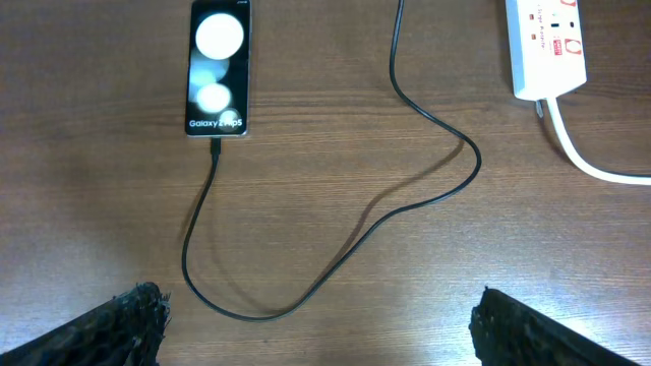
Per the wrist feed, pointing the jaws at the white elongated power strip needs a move up.
